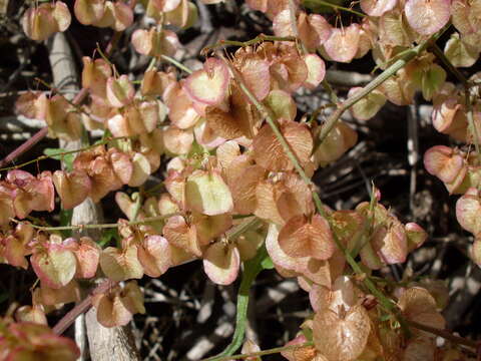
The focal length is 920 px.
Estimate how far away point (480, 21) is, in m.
0.22
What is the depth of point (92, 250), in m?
0.23
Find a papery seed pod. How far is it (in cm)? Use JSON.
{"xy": [275, 149], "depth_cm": 18.7}
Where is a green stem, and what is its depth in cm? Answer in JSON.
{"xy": [315, 195], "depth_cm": 18.4}
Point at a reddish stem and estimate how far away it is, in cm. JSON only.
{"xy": [81, 307], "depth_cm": 24.0}
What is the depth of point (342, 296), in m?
0.19
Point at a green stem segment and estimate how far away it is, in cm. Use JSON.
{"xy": [99, 226], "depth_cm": 21.7}
